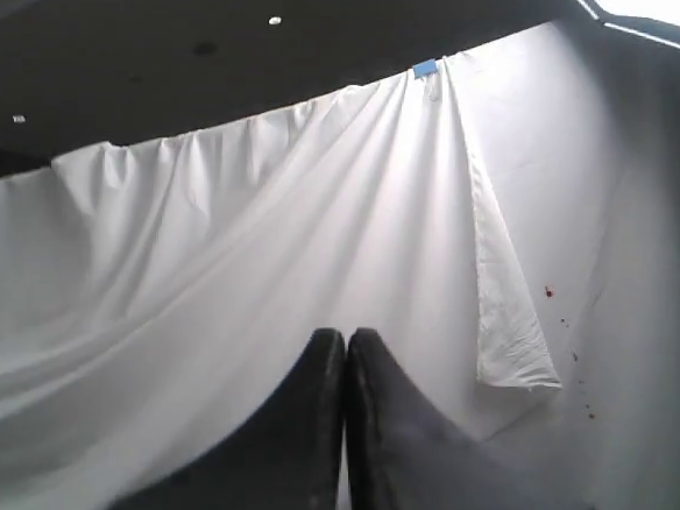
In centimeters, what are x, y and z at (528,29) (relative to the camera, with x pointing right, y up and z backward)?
(40.0, 48.0, -121.8)

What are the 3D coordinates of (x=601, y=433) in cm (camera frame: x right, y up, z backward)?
(50.8, -34.7, -114.1)

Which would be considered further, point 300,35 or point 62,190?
point 300,35

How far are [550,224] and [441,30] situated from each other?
212.8cm

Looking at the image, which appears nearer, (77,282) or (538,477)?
(538,477)

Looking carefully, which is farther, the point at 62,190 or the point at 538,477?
the point at 62,190

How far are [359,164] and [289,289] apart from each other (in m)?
0.317

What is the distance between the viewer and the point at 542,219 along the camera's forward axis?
117.8 centimetres

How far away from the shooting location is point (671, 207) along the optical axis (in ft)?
3.657

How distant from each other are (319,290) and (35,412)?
2.372 feet

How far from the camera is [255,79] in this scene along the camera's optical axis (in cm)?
351.0

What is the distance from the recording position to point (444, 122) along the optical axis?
122.3 centimetres

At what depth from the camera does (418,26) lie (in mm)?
3010

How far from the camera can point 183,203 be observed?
1.337m

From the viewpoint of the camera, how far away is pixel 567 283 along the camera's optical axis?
3.814 ft

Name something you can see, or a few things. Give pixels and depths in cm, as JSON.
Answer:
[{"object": "hanging white cloth", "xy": [259, 240], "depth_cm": 129.0}]

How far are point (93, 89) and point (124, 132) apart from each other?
54.7 centimetres

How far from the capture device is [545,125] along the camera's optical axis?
3.877ft
